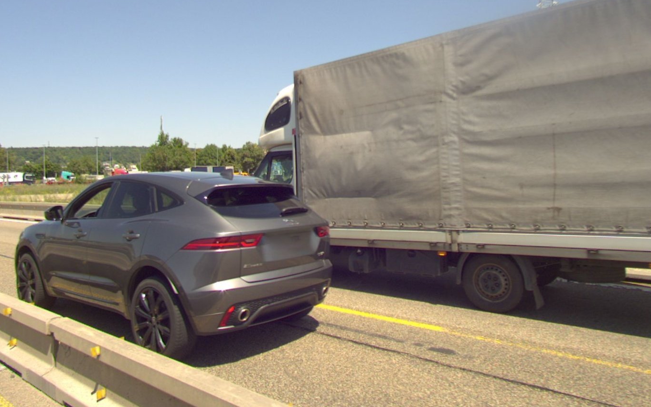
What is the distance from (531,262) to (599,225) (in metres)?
0.79

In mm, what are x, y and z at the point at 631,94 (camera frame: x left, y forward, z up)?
(-2832, 4603, 992)

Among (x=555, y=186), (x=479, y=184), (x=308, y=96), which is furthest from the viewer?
(x=308, y=96)

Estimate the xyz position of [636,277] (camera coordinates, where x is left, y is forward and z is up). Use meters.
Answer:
(-3.26, 5.32, -0.74)

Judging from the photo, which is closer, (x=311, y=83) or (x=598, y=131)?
(x=598, y=131)

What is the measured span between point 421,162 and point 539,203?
1357 millimetres

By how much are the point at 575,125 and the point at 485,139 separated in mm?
867

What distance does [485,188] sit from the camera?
5.41 m

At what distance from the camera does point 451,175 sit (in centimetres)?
561

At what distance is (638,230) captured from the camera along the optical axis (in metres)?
4.67

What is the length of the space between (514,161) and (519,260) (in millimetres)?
1053

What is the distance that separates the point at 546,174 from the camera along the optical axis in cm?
510

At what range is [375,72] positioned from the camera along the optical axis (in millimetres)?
6148

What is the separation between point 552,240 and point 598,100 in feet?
4.58

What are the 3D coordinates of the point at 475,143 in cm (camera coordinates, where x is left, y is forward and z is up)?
(-167, 542, 66)

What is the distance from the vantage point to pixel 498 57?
5246 millimetres

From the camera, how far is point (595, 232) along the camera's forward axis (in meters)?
4.85

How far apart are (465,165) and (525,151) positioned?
2.06 feet

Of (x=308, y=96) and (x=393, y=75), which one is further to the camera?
(x=308, y=96)

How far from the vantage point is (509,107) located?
5.21 m

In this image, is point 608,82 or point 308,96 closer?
point 608,82

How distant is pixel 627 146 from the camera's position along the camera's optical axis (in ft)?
15.3

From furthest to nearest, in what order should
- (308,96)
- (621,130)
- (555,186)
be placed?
(308,96) → (555,186) → (621,130)
